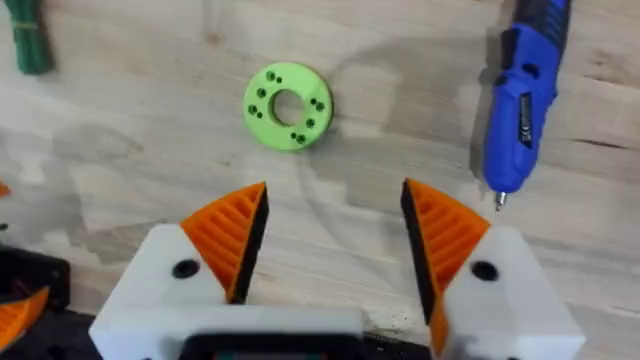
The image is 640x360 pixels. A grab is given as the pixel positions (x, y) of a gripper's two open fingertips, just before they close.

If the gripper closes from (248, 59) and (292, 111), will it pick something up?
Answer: Yes

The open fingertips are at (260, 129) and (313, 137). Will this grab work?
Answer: No

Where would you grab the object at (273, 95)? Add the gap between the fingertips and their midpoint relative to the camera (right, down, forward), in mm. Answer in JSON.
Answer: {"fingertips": [[268, 56], [288, 104]], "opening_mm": 51, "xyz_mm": [-47, -96, 374]}

